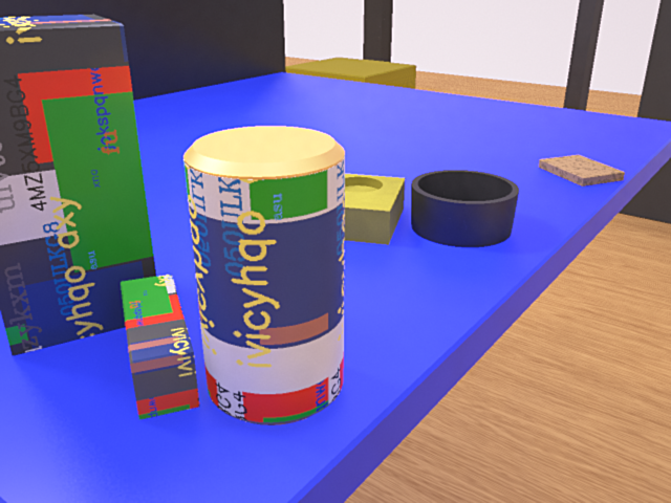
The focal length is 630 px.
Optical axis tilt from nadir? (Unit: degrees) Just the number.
65
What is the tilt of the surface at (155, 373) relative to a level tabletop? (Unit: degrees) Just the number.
90
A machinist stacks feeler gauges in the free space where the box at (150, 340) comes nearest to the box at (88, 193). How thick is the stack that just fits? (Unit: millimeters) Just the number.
5
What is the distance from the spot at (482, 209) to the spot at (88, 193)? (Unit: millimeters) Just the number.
262
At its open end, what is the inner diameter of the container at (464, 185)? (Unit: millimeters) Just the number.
71
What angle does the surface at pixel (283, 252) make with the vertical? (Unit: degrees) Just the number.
0
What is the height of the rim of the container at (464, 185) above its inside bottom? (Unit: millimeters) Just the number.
29
